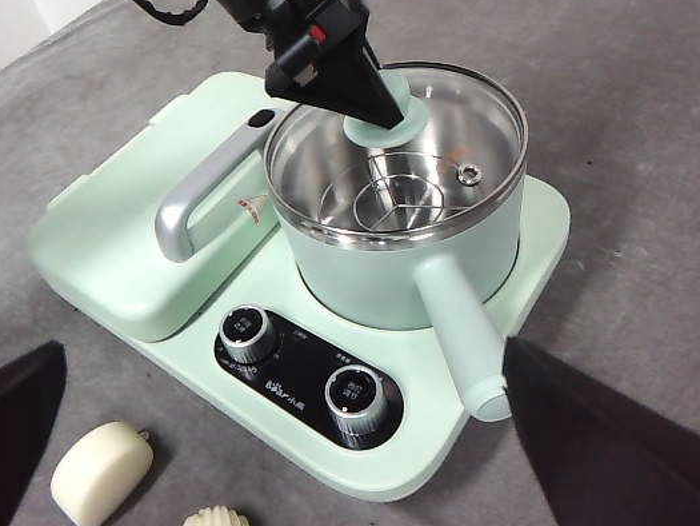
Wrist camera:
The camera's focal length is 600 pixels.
Question: Estimate how much forward motion is left before the fingertips draw even with the smooth cream-white bun at pixel (94, 477). Answer in millimeters. Roughly is fine.
Answer: 188 mm

Question: How far should the fingers shift up or down, in the wrist frame, to be in line with the smooth cream-white bun at pixel (94, 477), in millimeters? Roughly is fine.
Answer: 217 mm down

Question: Lateral shift needed to align the end effector with the smooth cream-white bun at pixel (94, 477), in millimeters? Roughly is fine.
Answer: 119 mm left

